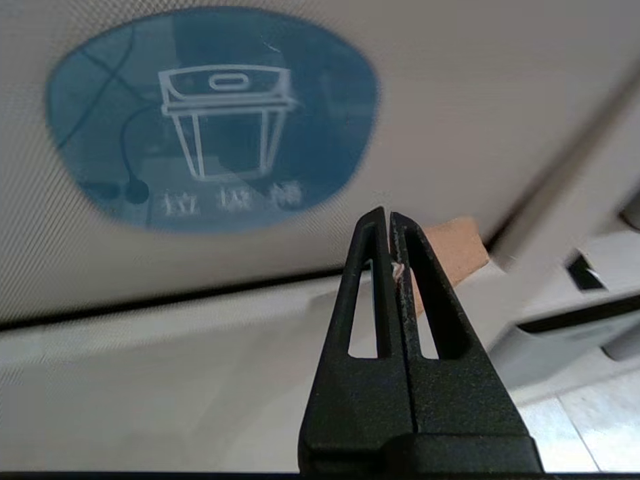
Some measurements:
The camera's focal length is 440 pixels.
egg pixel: egg not found
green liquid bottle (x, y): not in this picture
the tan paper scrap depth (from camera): 0.169 meters
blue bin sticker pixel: <213, 121>
